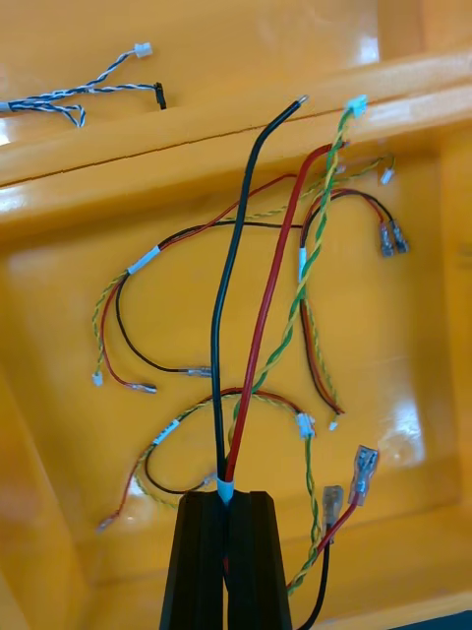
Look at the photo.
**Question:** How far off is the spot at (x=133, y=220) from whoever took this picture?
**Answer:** 235 mm

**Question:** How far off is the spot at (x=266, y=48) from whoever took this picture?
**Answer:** 217 mm

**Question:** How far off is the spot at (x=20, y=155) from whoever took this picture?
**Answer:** 165 mm

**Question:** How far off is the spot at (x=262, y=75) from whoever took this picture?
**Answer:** 220 mm

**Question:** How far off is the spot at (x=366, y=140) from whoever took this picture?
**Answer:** 174 mm

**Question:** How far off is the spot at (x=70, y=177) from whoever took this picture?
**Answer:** 168 mm

